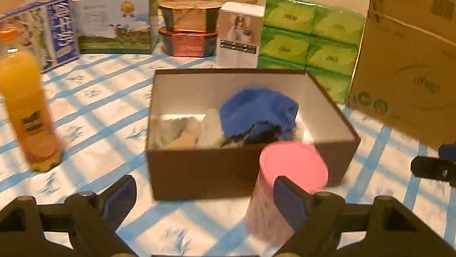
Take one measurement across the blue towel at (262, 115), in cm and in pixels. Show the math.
Physical size: about 16.2 cm
Edge pixels: (219, 115), (296, 115)
Size in the image = 296 - 219 = 77 px
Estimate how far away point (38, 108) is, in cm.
42.3
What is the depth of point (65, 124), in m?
0.592
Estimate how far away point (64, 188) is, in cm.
44.3
